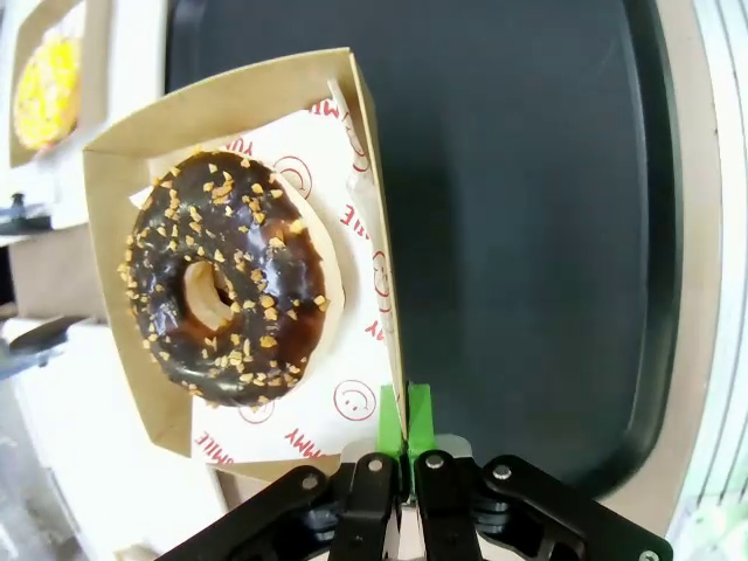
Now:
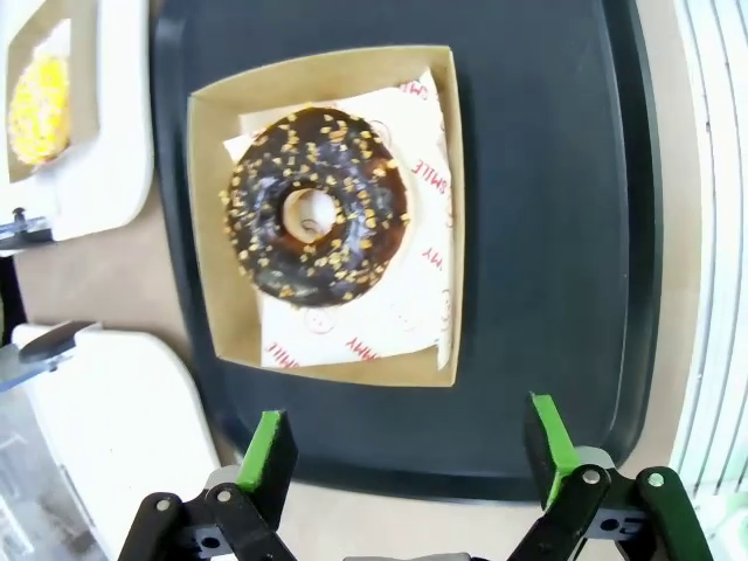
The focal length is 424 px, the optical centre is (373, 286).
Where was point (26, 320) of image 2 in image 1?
[17, 312]
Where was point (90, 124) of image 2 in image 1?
[98, 107]
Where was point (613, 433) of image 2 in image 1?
[631, 435]
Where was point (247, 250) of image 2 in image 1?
moved
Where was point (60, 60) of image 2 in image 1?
[71, 41]
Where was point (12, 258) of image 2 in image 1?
[7, 249]
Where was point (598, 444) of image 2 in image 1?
[617, 448]
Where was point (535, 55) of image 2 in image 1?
[562, 53]
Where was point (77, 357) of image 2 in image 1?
[67, 353]
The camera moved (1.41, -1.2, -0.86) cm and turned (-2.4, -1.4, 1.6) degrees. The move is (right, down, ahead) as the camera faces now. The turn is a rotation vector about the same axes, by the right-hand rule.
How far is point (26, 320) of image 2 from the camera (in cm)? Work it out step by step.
Same point in image 1: (17, 312)
Lens distortion: too large to triangulate
Estimated depth ≈ 36.3 cm
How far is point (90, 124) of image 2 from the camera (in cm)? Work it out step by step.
Same point in image 1: (98, 107)
Lens distortion: too large to triangulate
Estimated depth ≈ 24.2 cm
